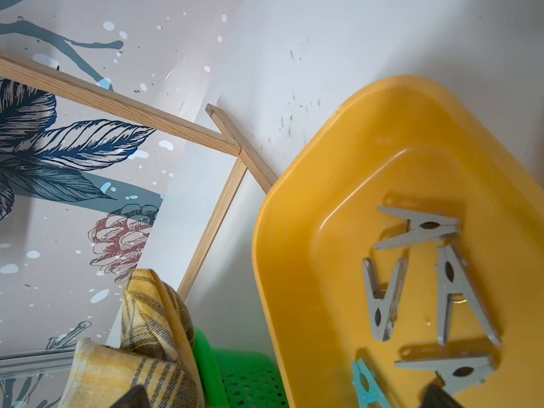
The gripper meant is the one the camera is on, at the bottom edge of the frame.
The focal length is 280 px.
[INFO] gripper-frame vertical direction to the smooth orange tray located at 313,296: down
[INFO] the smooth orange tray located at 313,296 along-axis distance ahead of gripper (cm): 13
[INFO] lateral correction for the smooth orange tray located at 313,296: right
